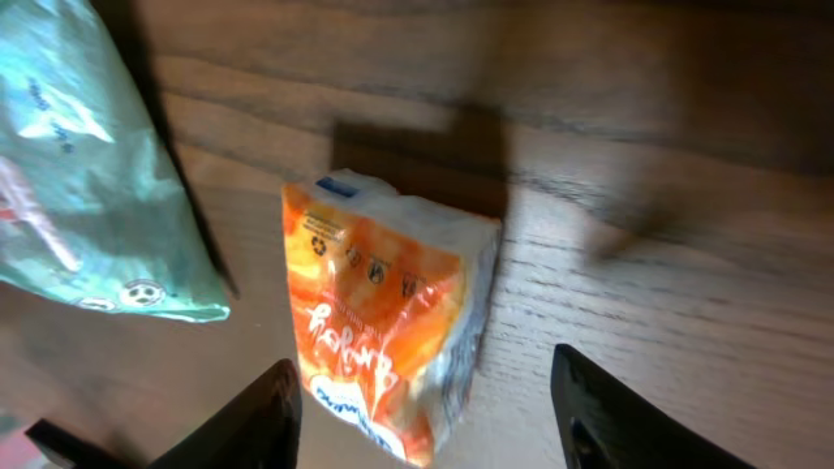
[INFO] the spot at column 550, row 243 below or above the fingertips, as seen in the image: above
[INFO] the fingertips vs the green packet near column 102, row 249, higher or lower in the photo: lower
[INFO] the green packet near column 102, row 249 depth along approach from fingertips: 4.7 centimeters
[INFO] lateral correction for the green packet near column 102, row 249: 10.0 centimeters to the left
